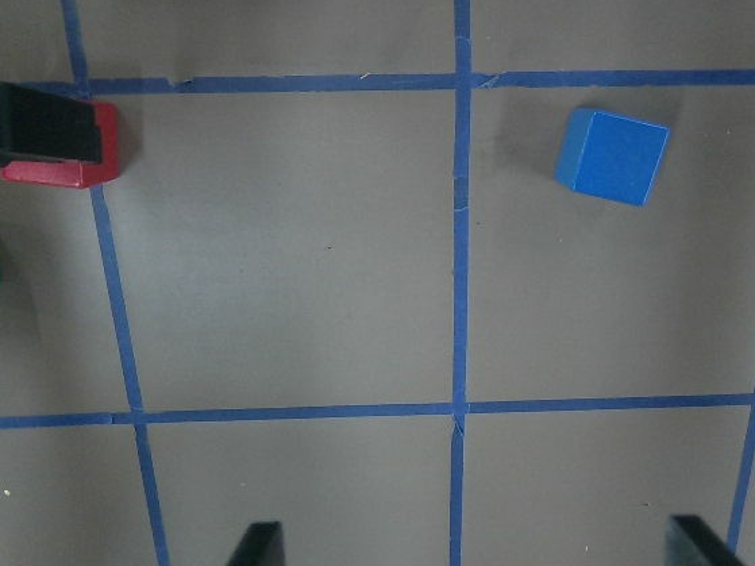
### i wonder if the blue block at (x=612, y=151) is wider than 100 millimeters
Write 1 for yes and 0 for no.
0

